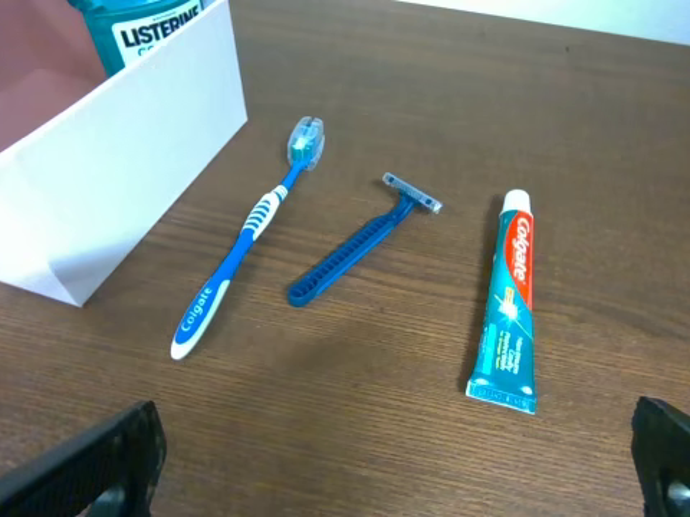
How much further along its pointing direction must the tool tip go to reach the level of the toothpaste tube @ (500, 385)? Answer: 111 mm forward.
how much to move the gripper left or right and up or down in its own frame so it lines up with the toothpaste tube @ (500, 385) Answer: In gripper coordinates, pointing the fingers straight at the toothpaste tube @ (500, 385) calls for a shift of 56 mm to the right and 82 mm down.
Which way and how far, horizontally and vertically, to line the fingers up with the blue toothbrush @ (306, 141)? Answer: Go 58 mm to the left and 9 mm up.
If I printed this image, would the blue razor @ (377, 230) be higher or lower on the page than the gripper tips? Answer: The blue razor @ (377, 230) is higher in the image.
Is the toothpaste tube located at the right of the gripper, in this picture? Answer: Yes
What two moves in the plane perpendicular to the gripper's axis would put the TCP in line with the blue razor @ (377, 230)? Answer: To center the blue razor @ (377, 230) on the tool axis, the gripper moves 7 mm to the left and 37 mm down.
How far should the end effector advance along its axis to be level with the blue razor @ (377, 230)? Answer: 204 mm more.
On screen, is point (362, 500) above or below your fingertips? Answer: Point (362, 500) appears below the fingertips in the picture.
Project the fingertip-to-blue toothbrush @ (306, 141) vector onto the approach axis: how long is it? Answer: The blue toothbrush @ (306, 141): 259 mm.
